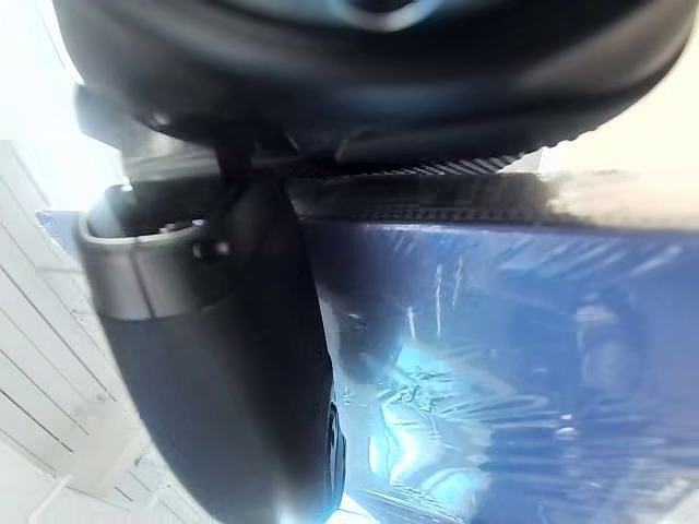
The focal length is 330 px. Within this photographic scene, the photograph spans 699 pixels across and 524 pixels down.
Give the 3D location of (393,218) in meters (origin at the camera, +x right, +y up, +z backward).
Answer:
(0.007, 0.009, -0.061)

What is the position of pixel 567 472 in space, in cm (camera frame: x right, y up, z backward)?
(6.1, -5.9, -9.4)

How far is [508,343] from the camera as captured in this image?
2.51 inches

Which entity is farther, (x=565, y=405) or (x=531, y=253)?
(x=565, y=405)

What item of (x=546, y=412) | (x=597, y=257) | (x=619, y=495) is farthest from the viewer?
(x=619, y=495)

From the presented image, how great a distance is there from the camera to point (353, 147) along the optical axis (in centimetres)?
6.3

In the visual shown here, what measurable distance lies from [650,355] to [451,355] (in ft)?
0.130

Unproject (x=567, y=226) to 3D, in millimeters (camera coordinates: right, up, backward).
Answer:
(33, 6, -51)

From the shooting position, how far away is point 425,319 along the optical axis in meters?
0.069

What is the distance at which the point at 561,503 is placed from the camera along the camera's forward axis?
107 mm

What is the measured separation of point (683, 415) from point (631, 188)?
5.9 cm

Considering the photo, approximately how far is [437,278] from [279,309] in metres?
0.030

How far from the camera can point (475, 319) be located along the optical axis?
64mm

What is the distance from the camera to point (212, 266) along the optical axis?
4.6cm

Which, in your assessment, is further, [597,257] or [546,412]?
[546,412]

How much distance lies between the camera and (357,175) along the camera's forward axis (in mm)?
76

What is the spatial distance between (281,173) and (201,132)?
0.056 feet

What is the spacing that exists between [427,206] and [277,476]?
6.0cm

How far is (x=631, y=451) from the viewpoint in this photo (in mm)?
74

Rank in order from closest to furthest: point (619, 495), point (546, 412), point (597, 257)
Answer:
point (597, 257)
point (546, 412)
point (619, 495)

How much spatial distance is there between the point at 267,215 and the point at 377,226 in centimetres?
2.0

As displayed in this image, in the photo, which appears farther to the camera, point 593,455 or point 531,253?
point 593,455

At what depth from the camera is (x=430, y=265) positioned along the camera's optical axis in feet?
0.203
